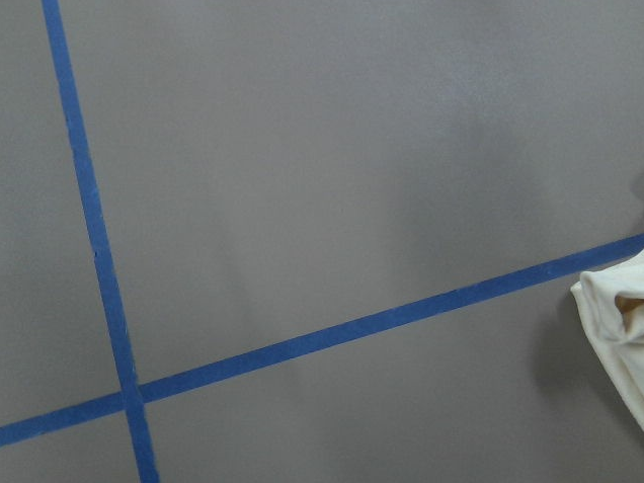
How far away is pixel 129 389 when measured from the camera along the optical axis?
0.818 feet

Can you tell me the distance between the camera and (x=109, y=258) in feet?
0.864

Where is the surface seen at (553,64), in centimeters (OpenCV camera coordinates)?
(14.0, -10.7, 28.5)

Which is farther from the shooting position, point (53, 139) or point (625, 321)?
point (53, 139)

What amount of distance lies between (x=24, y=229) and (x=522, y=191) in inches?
11.21

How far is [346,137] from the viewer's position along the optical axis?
276mm

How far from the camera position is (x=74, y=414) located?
0.247 metres

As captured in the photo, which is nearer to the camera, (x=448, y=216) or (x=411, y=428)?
(x=411, y=428)

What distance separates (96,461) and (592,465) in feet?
0.844

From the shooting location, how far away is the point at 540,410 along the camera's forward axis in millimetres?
247

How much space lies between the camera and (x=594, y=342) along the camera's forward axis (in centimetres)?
25.1

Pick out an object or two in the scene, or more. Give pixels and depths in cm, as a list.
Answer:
- shirt [616, 322]: 24.6 cm

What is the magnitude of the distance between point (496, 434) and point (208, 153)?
221 mm

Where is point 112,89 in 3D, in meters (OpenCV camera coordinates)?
(-0.125, -0.091, 0.283)

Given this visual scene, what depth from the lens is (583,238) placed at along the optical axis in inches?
10.41

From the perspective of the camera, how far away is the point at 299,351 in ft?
0.830

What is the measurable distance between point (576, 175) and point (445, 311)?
0.111 m
